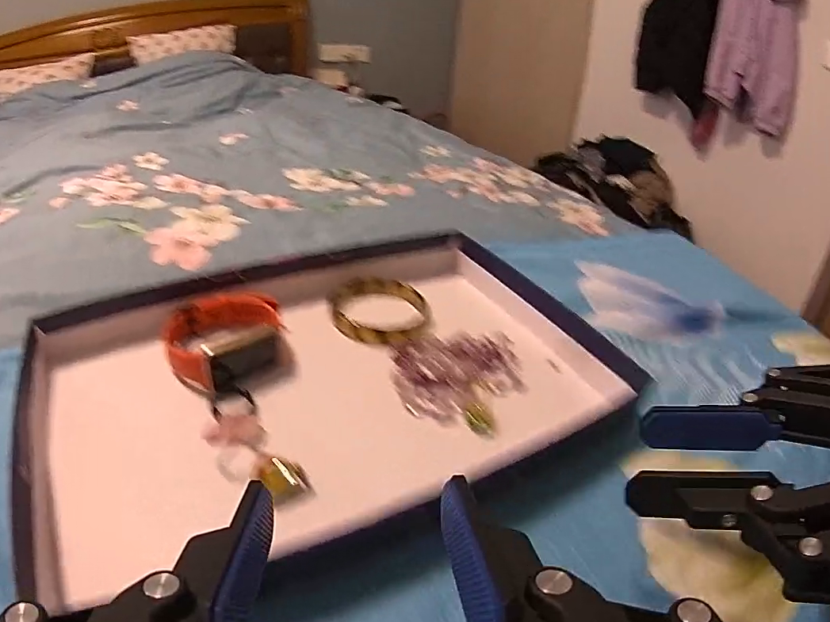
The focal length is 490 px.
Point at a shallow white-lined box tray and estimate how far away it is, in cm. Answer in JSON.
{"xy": [119, 479], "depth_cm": 19.6}
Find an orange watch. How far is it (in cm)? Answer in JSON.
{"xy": [229, 344], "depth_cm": 23.6}
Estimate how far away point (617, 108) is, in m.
1.498
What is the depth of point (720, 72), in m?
0.940
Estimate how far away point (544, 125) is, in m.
1.872
